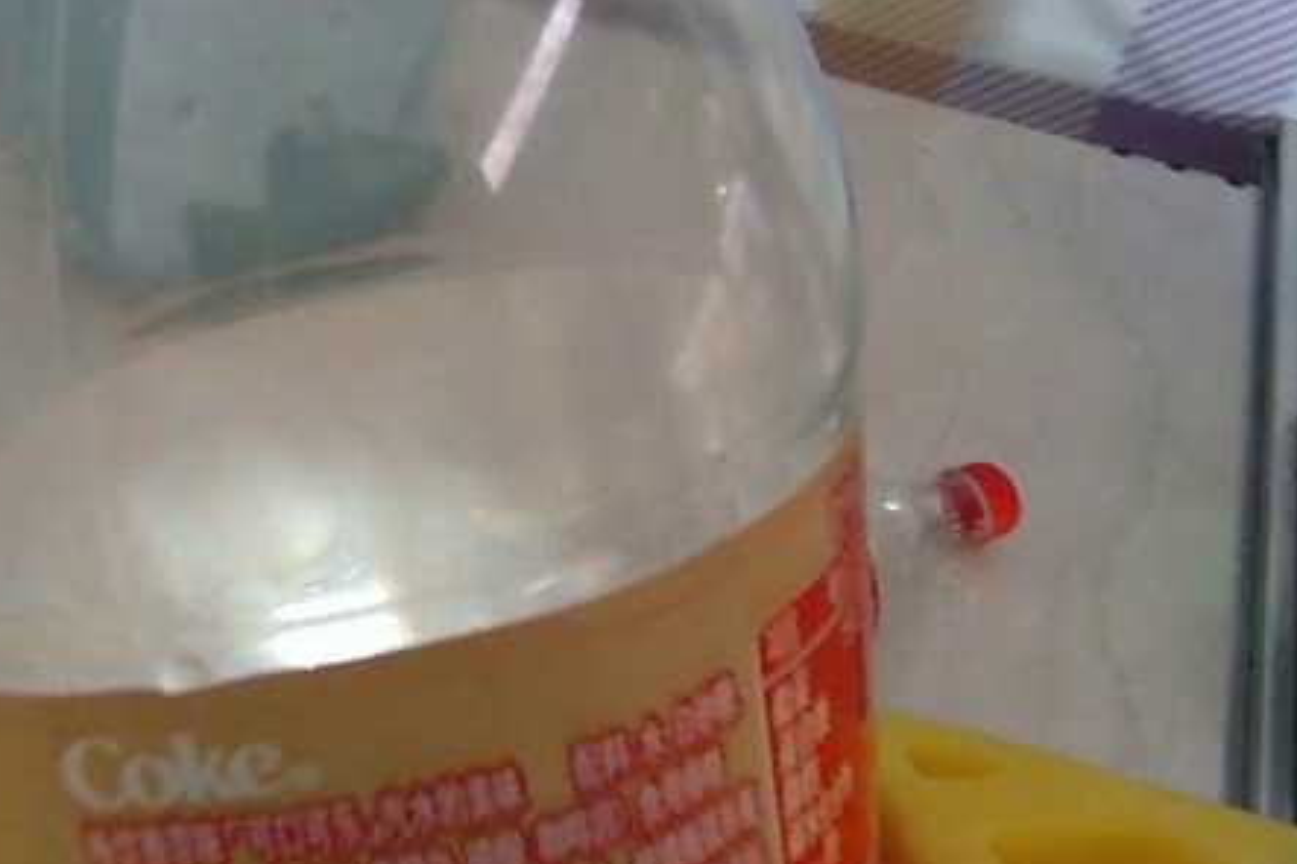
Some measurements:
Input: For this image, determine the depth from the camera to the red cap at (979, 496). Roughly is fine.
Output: approx. 428 millimeters
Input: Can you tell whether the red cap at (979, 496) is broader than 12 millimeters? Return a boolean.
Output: true
